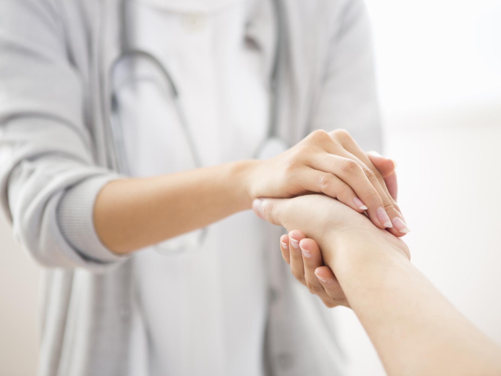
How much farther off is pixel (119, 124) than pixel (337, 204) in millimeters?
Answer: Estimated 192 millimetres.
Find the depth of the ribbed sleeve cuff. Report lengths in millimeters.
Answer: About 487 millimetres from the camera.
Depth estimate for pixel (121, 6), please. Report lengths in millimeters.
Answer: Approximately 636 millimetres.
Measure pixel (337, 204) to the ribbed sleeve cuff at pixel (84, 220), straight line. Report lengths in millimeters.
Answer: I'd say 303 millimetres.
